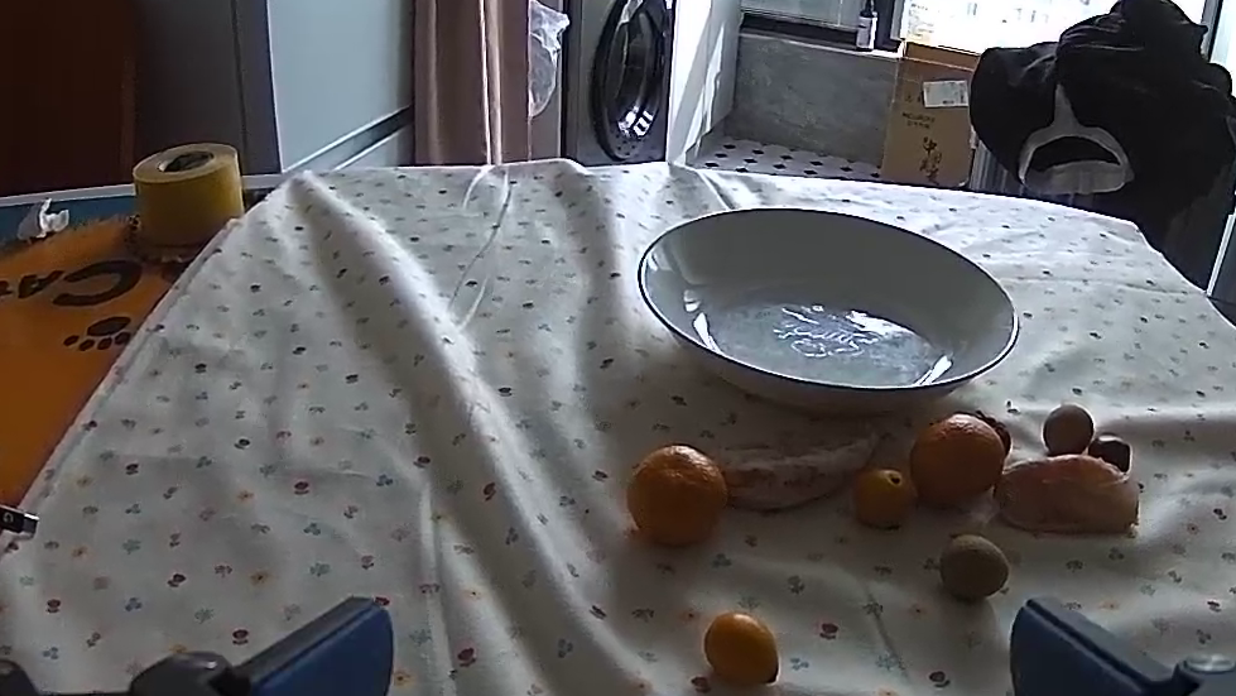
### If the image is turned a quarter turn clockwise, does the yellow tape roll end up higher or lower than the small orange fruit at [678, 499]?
higher

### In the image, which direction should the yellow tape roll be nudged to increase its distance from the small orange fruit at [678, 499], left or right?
left

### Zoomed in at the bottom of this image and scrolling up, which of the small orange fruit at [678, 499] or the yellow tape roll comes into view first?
the small orange fruit

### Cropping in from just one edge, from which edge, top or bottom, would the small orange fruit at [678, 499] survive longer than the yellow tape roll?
top

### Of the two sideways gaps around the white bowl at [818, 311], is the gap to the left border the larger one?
yes

